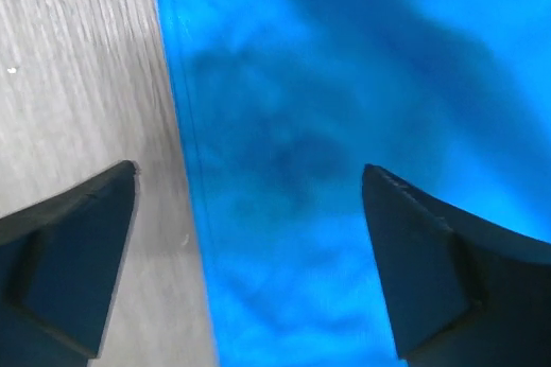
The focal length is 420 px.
Give me the fingertip distance to the blue cloth at 392,19. (Unit: centimetres) Round it.
Answer: 7 cm
